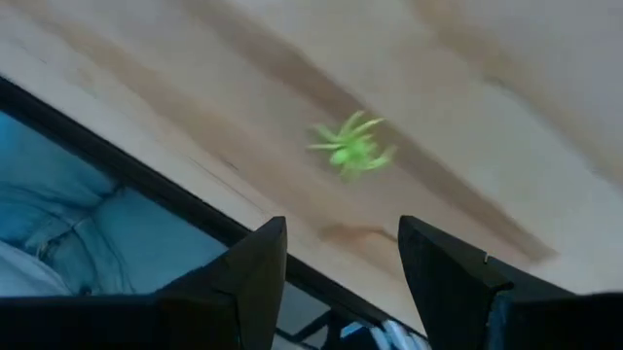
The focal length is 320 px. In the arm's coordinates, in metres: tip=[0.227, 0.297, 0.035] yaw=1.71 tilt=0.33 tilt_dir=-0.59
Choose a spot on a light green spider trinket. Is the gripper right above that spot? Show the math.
Light green spider trinket: pixel (352, 147)
Going straight down, the gripper lands at: (362, 165)
Offset right in the picture ≈ -0.005 m
Offset up in the picture ≈ 0.009 m
Picture right, in the arm's axes = (cos(yaw), sin(yaw)) = (cos(1.71), sin(1.71)) = (-0.139, 0.990)
Picture up, in the arm's axes = (-sin(yaw), cos(yaw)) = (-0.990, -0.139)
Move = offset right × picture right + offset up × picture up = -0.005 × (-0.139, 0.990) + 0.009 × (-0.990, -0.139) = (-0.008, -0.006) m
Goal = tip + move = (0.227, 0.297) + (-0.008, -0.006) = (0.219, 0.291) m
Distance to move = √((-0.008)² + (-0.006)²) = 0.010 m
Lined up (within 0.02 m)? 0.010 < 0.02, so yes
